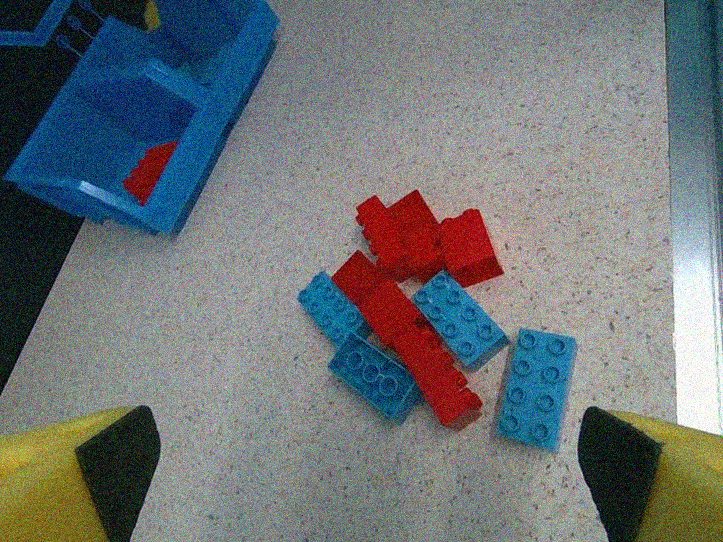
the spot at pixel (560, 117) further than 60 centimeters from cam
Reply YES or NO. NO
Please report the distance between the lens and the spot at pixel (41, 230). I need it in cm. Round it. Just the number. 60
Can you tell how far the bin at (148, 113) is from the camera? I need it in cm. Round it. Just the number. 55
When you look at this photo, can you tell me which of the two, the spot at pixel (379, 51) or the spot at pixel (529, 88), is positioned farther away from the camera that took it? spot at pixel (379, 51)
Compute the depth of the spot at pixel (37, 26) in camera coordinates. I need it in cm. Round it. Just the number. 59
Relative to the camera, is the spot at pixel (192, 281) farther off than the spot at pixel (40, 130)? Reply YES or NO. NO
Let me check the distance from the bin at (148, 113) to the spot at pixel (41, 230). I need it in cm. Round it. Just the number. 23
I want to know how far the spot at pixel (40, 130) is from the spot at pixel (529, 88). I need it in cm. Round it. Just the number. 58
